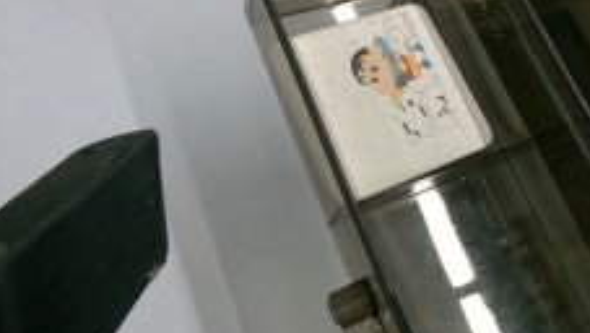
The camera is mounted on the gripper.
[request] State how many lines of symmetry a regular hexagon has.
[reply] A regular hexagon has six lines of symmetry.
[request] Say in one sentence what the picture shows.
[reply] The picture shows a dark gripper finger near a smoky transparent plastic case with a white cartoon-printed item in it.
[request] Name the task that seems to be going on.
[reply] Possibly handling the cartoon-printed item or its case.
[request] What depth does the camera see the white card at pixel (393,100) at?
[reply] The estimated depth of the white card at pixel (393,100) from the camera is 17.5 cm.
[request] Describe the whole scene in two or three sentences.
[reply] A tinted, see-through plastic case sits on a pale surface, with a white rounded-corner item bearing a cartoon child and a white dog in one of its sections. Bright light reflects off the shiny plastic, and a small knob sticks out from the case's near side. A dark gripper finger reaches in from the left.
